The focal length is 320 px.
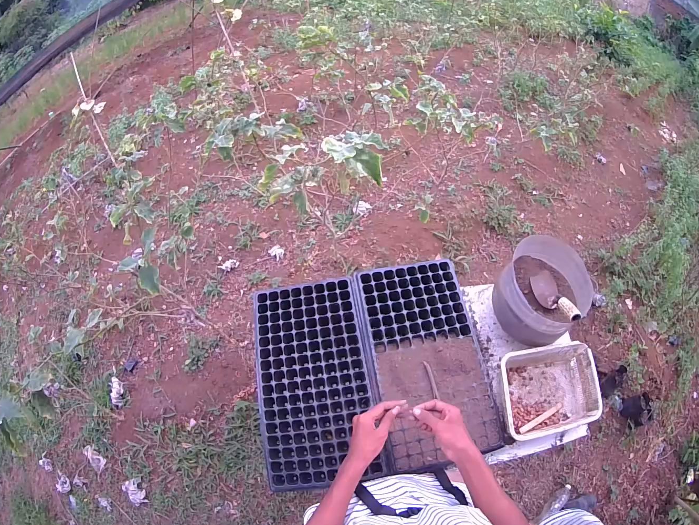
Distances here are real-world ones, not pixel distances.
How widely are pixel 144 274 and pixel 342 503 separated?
0.574 metres

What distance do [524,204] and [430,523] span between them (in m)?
2.053

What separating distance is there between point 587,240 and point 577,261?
1568 millimetres

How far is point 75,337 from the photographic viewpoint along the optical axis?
415mm

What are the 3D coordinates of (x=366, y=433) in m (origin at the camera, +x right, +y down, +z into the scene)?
(0.029, 0.295, 0.501)

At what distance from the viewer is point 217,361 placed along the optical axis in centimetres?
145.0

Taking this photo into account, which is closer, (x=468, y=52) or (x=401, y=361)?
(x=401, y=361)

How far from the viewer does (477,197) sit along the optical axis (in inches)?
74.53

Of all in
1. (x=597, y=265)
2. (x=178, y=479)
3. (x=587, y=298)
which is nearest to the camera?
(x=587, y=298)

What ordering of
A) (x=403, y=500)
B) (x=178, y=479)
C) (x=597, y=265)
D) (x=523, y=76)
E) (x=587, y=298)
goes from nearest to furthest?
(x=403, y=500) → (x=587, y=298) → (x=178, y=479) → (x=597, y=265) → (x=523, y=76)

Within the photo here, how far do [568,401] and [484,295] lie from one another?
0.404 m

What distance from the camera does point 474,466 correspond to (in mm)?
428

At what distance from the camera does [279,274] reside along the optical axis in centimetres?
176.9

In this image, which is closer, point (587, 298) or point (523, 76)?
point (587, 298)

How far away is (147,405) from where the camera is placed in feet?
4.407

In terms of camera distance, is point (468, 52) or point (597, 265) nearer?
point (597, 265)

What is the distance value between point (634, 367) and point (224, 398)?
7.073 ft

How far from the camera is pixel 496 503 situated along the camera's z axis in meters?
0.364

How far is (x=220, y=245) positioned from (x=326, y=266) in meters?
0.737

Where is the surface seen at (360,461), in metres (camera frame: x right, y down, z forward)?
(0.019, 0.338, 0.473)

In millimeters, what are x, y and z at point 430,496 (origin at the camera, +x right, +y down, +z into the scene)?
(142, 410, 443)

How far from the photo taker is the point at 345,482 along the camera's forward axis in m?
0.447

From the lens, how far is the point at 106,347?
163.7cm
